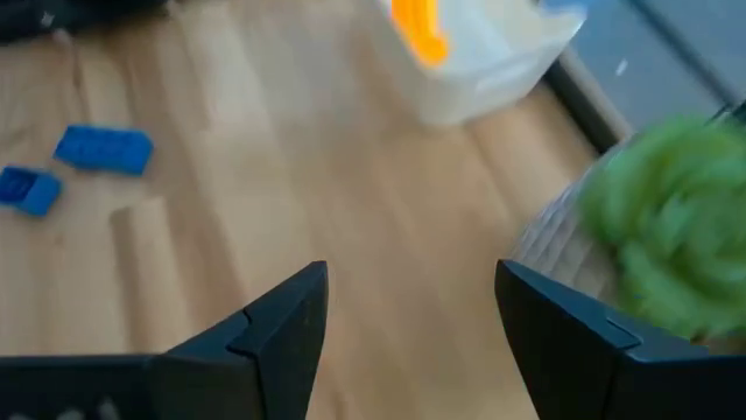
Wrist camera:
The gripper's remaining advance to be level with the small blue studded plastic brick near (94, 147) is twenty-two centimetres.
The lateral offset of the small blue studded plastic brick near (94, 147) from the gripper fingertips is twenty-five centimetres left.
